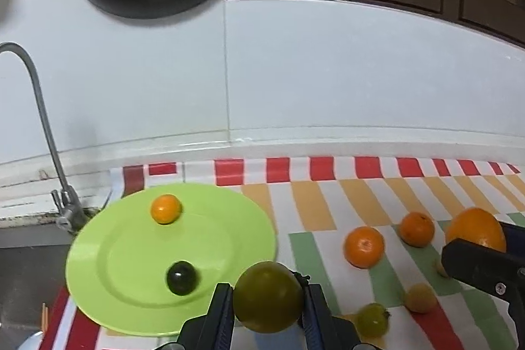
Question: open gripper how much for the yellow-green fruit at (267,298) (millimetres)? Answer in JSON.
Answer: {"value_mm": 26}

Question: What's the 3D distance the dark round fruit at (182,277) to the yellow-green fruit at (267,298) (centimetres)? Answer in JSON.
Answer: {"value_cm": 16.7}

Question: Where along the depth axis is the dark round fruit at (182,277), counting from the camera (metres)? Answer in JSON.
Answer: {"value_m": 0.258}

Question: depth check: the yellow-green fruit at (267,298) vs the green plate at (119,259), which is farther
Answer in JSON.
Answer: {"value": "green plate"}

